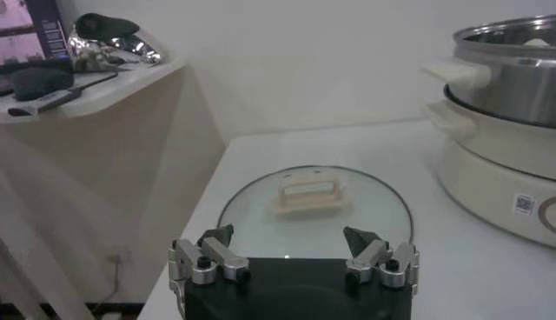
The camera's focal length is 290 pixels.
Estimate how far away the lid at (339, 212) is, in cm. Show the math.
Real size ≈ 27.9 cm
Opposite edges: (222, 212), (408, 212)
Apparent size = 408 - 222 = 186 px
Distance = focal length × real size / apparent size = 290 × 27.9 / 186 = 43.5 cm
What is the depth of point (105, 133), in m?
0.76
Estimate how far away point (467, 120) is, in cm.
33.7
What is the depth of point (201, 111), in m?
0.70
